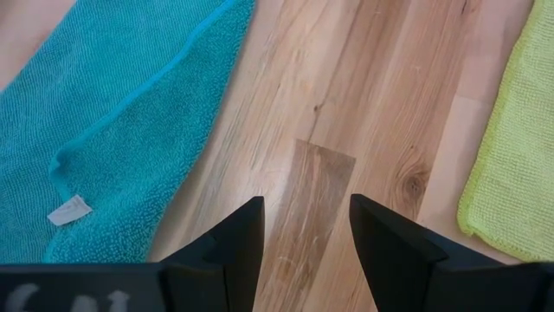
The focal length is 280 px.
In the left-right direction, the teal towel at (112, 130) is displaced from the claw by 13 centimetres to the left.
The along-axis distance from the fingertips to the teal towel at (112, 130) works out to 10 centimetres.
